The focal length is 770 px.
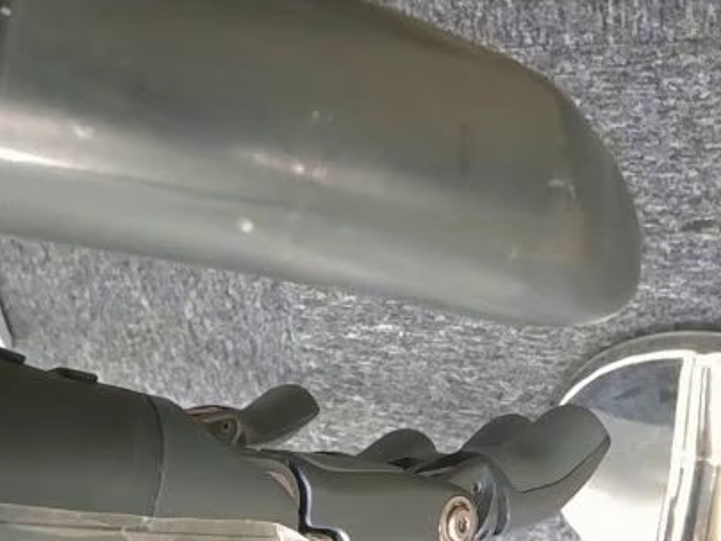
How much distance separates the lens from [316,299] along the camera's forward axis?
2.709ft

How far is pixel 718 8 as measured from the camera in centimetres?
53.7

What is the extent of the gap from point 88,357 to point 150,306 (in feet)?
0.53

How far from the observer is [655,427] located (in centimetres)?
68.4

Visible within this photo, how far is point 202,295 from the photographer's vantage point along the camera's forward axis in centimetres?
89.5

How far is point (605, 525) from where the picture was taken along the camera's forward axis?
743mm

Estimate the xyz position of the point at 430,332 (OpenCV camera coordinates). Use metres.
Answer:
(0.073, 0.063, 0.785)

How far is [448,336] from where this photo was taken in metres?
0.78

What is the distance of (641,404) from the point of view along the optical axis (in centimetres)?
68.2

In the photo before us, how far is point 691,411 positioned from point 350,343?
1.151 ft

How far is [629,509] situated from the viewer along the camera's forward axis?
72.0cm

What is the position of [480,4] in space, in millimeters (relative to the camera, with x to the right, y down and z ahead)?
(98, -214, 609)

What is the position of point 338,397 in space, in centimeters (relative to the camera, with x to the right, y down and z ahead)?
(-2.4, 14.4, 88.2)

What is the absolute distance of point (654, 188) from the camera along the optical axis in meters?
0.62

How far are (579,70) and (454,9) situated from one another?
113 mm
